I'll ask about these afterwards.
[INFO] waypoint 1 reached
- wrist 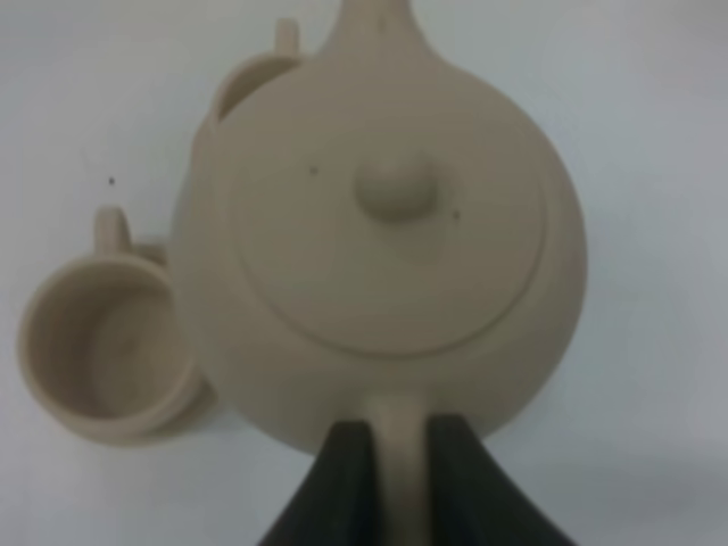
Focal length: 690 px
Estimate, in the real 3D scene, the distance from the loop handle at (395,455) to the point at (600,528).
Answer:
201 mm.
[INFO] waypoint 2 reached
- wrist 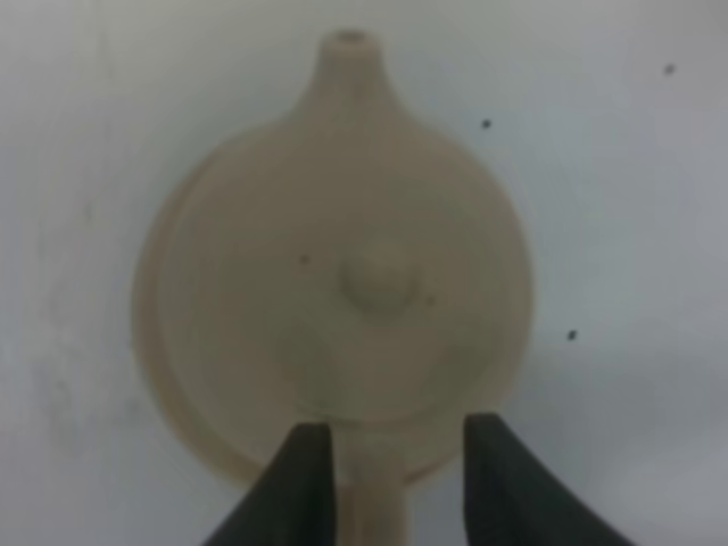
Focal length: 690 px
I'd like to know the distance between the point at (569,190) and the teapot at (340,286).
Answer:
88 mm.
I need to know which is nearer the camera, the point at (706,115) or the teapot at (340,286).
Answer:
The teapot at (340,286).
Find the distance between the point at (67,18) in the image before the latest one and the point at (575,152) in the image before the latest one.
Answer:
231 mm.
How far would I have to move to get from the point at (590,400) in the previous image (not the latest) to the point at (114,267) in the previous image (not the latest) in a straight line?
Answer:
195 mm.
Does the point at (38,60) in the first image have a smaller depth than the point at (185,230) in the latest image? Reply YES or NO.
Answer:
NO.
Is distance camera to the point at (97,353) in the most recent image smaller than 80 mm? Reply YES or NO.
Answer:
NO.
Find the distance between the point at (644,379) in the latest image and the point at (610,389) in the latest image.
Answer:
13 mm.
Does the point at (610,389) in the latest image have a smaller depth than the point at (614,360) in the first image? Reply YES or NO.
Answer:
YES.
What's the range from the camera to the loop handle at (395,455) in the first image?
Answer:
109 mm.
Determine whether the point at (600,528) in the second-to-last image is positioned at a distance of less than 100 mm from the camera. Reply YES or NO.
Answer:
NO.
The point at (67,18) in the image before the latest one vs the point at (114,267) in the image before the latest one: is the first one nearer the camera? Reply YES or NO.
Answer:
NO.
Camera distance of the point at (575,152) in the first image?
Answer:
322 mm.
